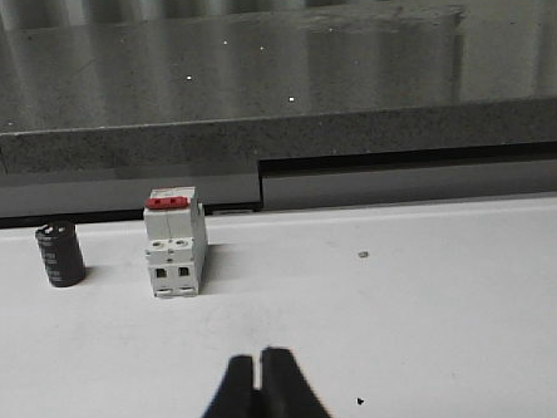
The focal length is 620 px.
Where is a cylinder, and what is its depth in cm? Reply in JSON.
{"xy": [57, 240], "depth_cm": 48.7}
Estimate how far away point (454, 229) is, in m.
0.537
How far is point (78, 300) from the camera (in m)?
0.487
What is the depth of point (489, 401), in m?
0.357
